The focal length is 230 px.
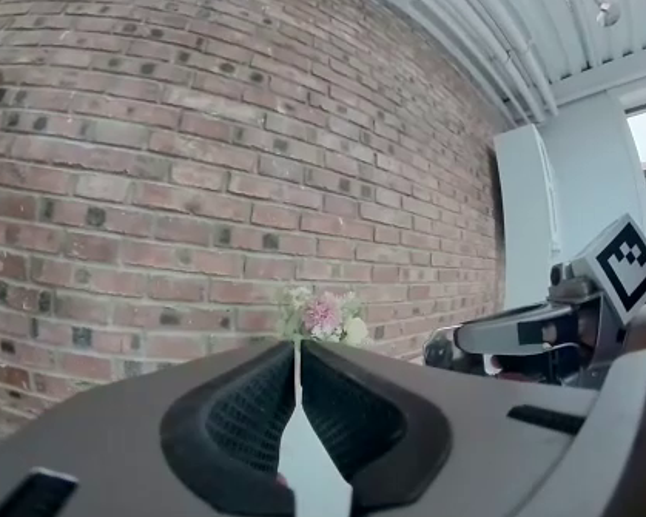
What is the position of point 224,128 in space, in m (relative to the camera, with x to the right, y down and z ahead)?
(-0.226, -0.298, 0.456)

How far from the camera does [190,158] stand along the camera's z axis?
42.1 cm

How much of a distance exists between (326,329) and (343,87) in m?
0.728

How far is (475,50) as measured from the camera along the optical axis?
1.110m

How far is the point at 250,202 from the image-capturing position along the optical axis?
1.640ft

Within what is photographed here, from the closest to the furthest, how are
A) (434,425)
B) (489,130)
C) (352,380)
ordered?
(434,425) < (352,380) < (489,130)

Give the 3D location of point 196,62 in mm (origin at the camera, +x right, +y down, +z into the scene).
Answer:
(-305, -479, 403)

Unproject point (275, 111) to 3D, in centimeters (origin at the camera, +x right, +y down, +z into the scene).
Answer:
(-11.9, -38.1, 52.5)

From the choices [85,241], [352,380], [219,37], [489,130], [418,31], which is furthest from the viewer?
[489,130]

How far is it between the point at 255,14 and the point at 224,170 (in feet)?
1.814

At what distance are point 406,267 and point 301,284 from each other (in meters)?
0.404

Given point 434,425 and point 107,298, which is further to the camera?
point 107,298

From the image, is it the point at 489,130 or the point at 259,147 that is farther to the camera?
the point at 489,130

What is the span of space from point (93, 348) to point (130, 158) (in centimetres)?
39.6

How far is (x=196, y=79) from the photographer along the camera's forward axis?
0.409 metres

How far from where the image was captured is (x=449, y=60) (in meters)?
1.146

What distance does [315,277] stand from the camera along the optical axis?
59.6 cm

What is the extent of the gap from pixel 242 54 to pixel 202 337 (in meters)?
0.721

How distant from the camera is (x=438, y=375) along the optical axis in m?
0.072

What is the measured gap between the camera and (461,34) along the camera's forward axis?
40.09 inches

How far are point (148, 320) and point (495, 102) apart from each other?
2.745 m

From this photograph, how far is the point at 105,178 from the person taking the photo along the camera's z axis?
33.0cm

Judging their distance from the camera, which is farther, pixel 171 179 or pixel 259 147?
pixel 259 147
